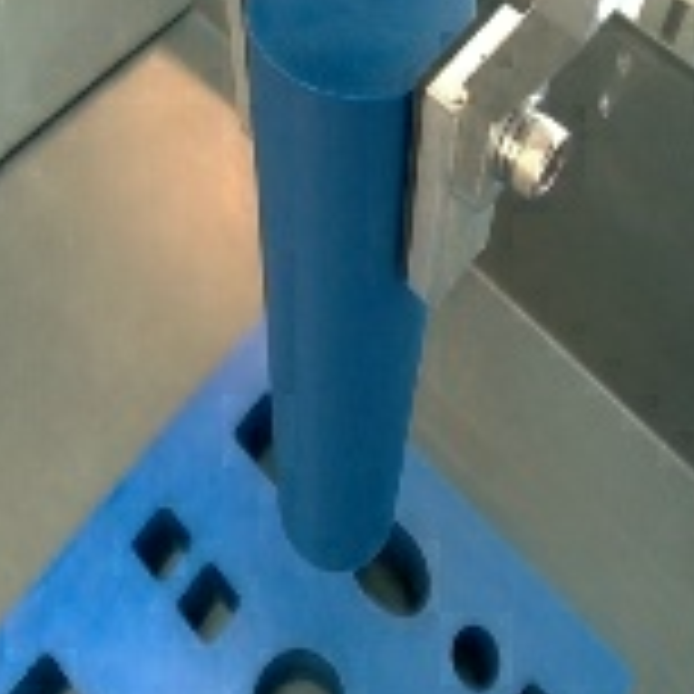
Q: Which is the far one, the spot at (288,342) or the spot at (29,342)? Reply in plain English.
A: I'd go with the spot at (29,342).
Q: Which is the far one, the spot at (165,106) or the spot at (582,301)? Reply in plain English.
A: I'd go with the spot at (165,106).
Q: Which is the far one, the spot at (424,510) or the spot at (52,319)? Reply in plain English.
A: I'd go with the spot at (52,319).
